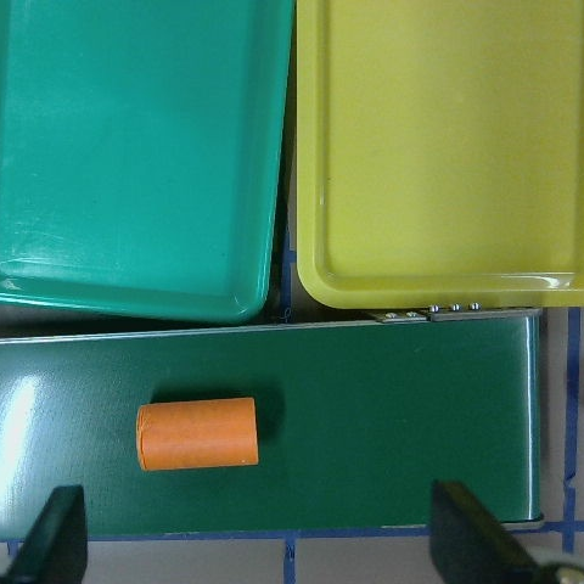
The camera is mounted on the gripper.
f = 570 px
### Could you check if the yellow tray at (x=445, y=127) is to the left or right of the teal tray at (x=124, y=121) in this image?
right

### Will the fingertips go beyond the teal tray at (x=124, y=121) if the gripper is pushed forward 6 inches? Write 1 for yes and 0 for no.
0

